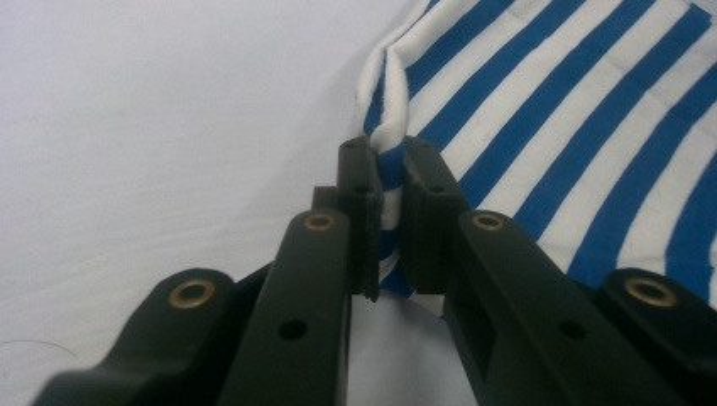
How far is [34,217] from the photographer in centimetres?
10.0

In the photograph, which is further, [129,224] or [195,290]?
[129,224]

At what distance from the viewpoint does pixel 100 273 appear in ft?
0.32

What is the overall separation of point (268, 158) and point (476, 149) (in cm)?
6.7

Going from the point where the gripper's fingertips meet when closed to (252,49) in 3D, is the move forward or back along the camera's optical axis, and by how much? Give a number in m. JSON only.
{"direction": "forward", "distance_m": 0.022}

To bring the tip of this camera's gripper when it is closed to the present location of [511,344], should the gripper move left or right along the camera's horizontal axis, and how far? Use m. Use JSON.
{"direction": "right", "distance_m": 0.019}

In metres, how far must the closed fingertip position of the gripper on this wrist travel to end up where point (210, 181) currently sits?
0.05

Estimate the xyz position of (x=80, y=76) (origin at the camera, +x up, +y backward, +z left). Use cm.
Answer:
(4.1, -11.9, 9.1)

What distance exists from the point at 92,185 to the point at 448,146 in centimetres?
10.8

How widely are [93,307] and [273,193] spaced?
0.177ft

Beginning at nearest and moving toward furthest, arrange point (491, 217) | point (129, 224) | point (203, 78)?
point (491, 217)
point (129, 224)
point (203, 78)

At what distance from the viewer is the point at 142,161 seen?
0.359ft

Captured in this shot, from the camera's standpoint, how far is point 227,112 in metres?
0.12

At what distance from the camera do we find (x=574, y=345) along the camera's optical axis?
0.164ft

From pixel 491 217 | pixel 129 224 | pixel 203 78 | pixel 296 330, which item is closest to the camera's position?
pixel 296 330

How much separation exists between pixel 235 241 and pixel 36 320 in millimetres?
51

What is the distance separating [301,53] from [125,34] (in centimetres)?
6.1

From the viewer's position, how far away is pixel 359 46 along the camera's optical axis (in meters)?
0.14

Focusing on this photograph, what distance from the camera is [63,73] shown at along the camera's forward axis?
11.9 centimetres

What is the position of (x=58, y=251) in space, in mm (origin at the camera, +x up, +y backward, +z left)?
(-13, -97, 80)

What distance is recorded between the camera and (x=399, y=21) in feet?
0.46

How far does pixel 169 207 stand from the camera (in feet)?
0.34

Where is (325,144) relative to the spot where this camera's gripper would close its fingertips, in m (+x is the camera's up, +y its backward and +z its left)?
(0.014, -0.011, 0.015)

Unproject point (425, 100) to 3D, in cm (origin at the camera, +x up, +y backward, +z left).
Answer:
(3.5, -12.5, -2.3)

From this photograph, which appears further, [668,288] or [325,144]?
[325,144]

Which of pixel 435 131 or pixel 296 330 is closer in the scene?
pixel 296 330

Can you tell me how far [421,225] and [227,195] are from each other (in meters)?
0.06
